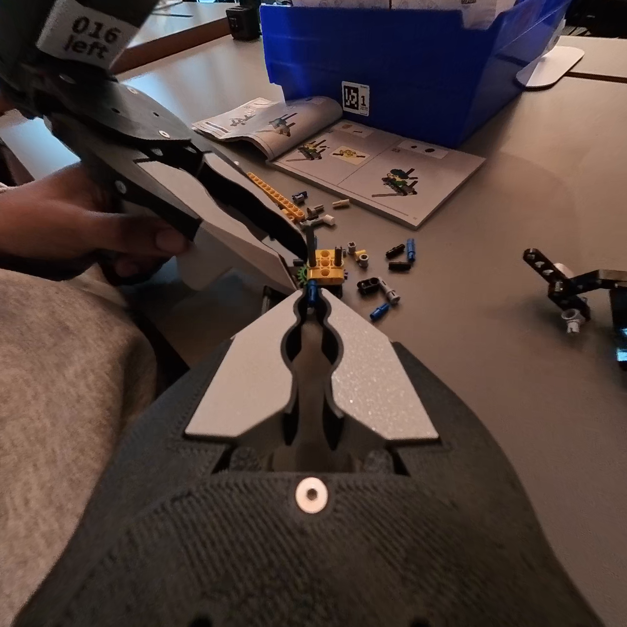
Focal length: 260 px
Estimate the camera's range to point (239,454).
Roughly 6.0 cm.
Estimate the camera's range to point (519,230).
Roughly 21.1 cm.
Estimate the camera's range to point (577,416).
Roughly 13.5 cm.
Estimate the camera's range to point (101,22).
Roughly 12.4 cm.
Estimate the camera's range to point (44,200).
Roughly 15.4 cm.
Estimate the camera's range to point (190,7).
Roughly 87.2 cm.
